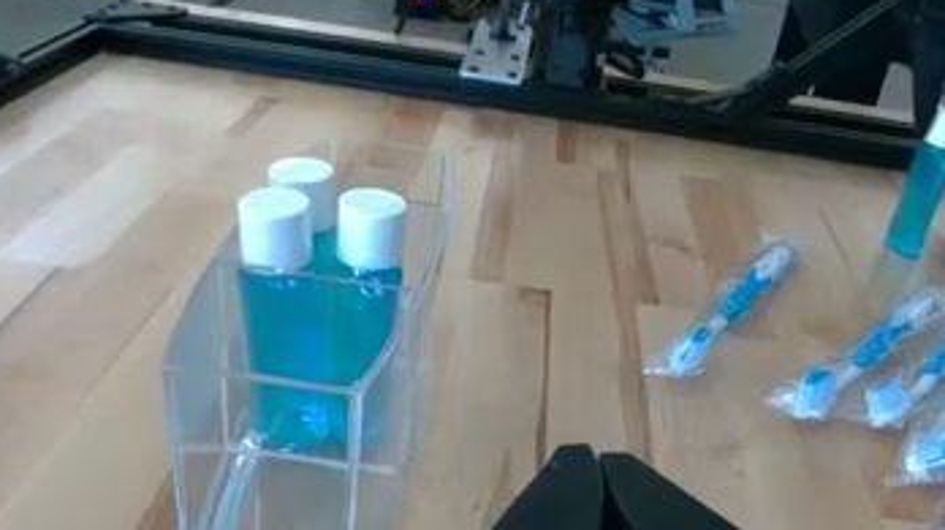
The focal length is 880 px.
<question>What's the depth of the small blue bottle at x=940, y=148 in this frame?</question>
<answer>491mm</answer>
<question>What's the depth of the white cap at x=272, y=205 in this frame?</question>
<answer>264mm</answer>
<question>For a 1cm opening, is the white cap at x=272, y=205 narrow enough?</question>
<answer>no</answer>
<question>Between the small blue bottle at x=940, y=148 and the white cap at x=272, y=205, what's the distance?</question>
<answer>391mm</answer>
